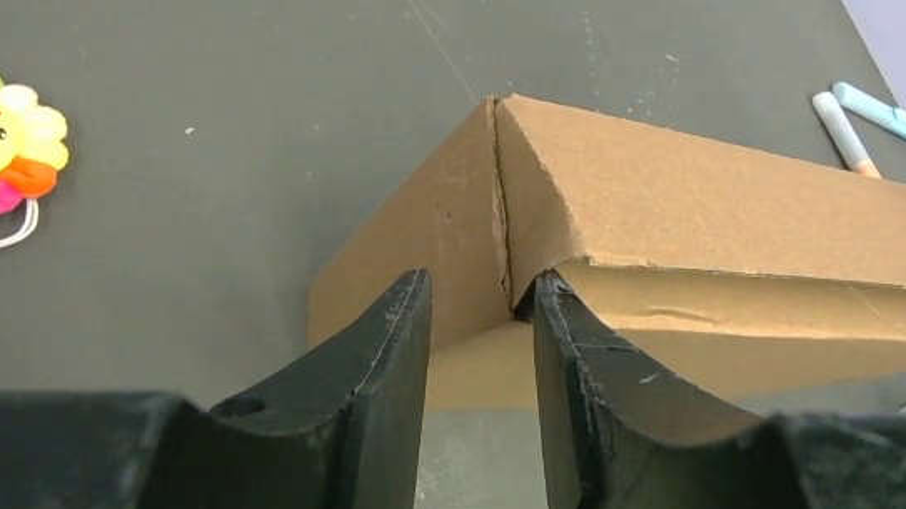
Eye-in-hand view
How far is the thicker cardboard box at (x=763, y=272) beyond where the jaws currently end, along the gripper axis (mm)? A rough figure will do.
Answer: It's 7 mm.
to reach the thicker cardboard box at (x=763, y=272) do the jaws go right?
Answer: yes
